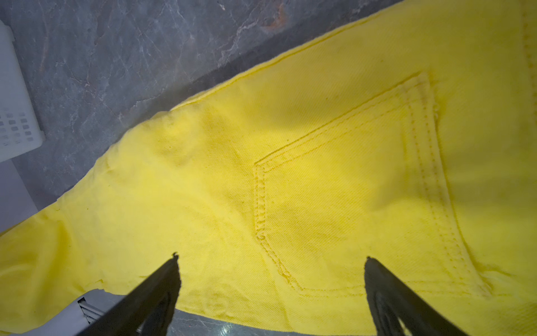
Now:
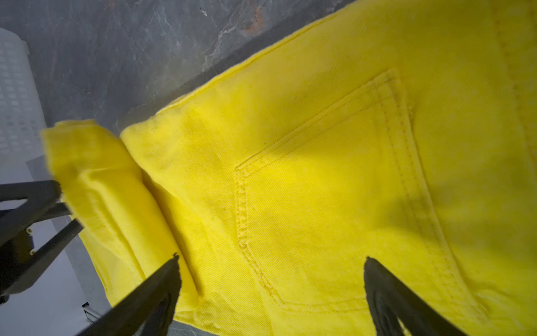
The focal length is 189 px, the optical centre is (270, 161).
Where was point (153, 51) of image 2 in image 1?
[163, 44]
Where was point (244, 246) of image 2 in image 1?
[262, 238]
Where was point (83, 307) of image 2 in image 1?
[79, 302]
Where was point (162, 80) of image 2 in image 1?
[173, 74]
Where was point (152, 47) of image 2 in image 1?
[163, 39]
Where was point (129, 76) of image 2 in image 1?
[135, 68]
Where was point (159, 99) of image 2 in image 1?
[170, 93]
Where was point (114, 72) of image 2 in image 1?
[117, 64]
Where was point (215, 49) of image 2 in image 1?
[233, 44]
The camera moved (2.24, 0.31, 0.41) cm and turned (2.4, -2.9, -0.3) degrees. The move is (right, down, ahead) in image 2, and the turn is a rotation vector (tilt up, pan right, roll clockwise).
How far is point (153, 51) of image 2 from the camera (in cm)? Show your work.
Match in image 1: (163, 44)
Lens distortion: small, but non-square pixels can throw off triangulation
Depth ≈ 18.4 cm
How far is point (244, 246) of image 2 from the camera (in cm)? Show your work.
Match in image 1: (262, 238)
Lens distortion: small, but non-square pixels can throw off triangulation
Depth ≈ 15.1 cm
